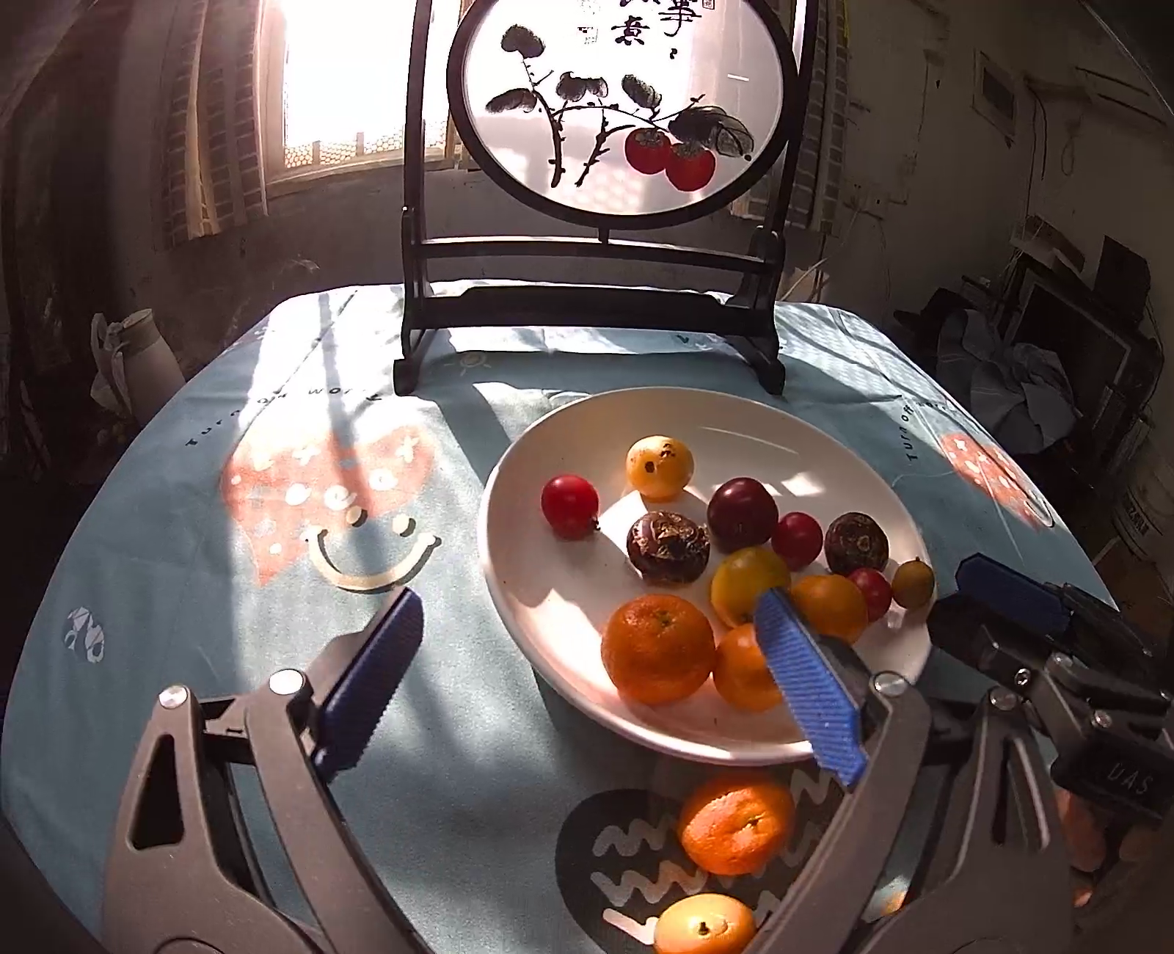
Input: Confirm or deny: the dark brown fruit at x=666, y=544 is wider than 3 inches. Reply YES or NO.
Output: NO
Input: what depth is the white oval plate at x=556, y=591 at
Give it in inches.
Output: 8
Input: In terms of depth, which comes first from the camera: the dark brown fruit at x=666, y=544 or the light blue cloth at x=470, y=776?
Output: light blue cloth
